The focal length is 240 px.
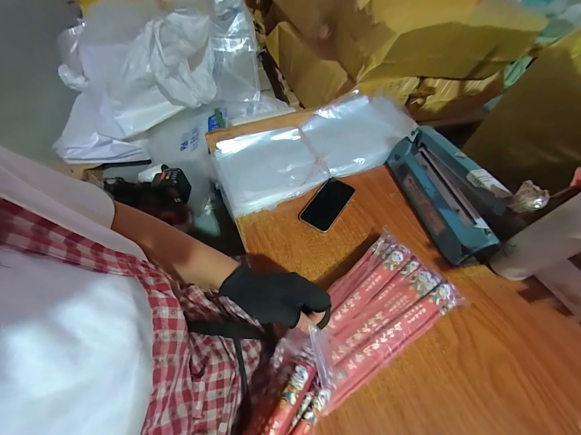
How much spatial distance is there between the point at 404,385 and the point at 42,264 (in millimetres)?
467

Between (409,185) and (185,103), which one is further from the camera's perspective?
(185,103)

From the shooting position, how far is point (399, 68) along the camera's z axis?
98.6 centimetres

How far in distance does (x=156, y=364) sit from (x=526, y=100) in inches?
36.70

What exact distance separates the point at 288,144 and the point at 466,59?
3.182 ft

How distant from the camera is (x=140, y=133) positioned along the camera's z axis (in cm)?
100.5

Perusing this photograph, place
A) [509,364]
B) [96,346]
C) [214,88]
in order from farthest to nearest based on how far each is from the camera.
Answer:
[214,88], [509,364], [96,346]

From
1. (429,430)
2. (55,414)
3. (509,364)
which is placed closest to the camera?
(55,414)

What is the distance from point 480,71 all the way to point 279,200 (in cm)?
121.7

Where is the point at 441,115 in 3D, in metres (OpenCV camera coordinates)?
(0.776, -0.524, 1.258)

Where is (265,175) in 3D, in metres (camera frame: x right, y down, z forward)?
(-0.060, -0.099, 0.578)

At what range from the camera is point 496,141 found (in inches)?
28.85

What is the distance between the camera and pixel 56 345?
0.16 metres

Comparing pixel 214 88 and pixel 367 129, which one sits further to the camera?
pixel 214 88

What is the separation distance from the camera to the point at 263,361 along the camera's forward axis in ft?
1.31

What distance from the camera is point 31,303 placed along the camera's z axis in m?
0.15

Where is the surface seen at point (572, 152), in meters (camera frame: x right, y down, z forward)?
(0.692, -0.161, 0.600)

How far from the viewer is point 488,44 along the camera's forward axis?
959mm

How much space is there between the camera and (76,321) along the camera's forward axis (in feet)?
0.56

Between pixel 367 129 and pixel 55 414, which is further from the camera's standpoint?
pixel 367 129

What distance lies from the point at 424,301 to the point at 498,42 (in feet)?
3.78

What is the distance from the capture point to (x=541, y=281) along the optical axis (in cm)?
44.9

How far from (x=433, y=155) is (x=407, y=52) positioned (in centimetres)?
60.5
